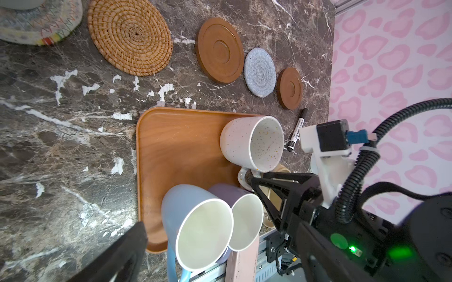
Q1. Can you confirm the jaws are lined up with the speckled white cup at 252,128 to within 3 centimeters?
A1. no

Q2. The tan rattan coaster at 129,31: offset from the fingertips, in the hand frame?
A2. left 12.7 centimeters; up 11.6 centimeters; forward 20.0 centimeters

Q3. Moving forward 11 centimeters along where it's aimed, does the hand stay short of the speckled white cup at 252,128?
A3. yes

